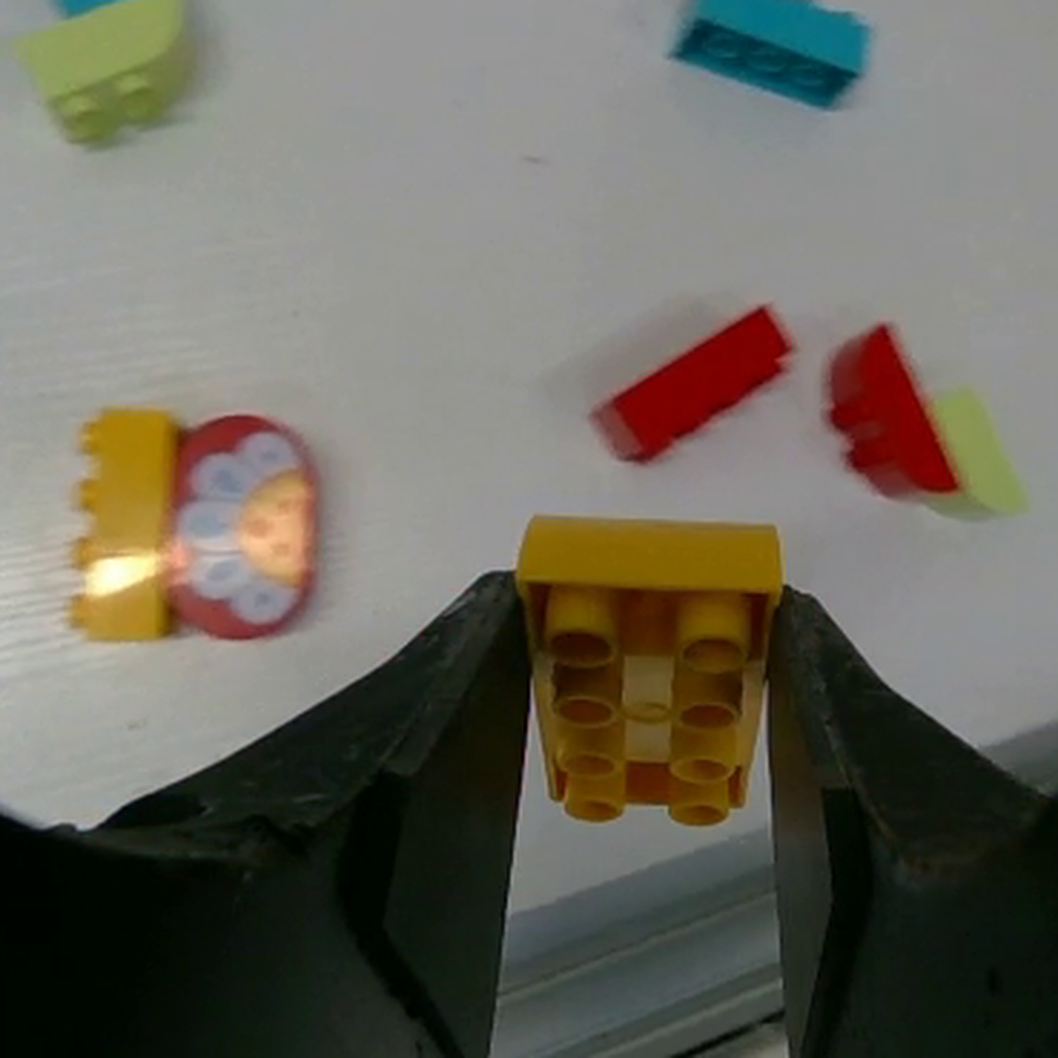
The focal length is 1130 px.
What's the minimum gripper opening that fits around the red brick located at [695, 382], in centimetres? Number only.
2.2
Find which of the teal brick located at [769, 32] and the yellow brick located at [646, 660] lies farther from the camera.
teal brick
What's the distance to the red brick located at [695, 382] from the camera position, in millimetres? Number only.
359
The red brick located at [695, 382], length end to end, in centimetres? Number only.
6.7
